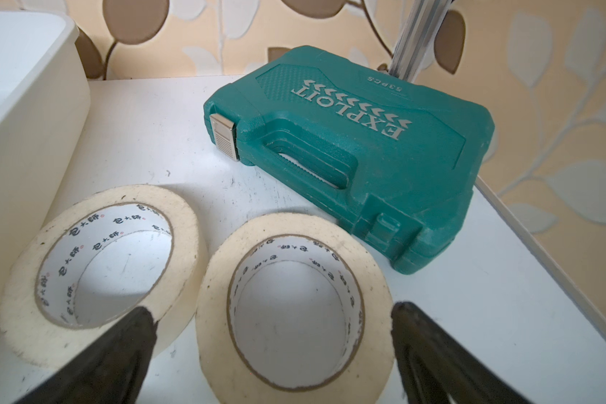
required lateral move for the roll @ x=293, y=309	right
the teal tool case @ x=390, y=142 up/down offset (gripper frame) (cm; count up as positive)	2
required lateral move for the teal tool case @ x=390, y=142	right
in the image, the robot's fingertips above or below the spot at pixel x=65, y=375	above
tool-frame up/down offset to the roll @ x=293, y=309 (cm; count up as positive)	-7
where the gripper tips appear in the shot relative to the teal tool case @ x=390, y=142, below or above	below
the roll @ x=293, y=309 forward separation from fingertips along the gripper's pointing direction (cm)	6
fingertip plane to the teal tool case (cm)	14
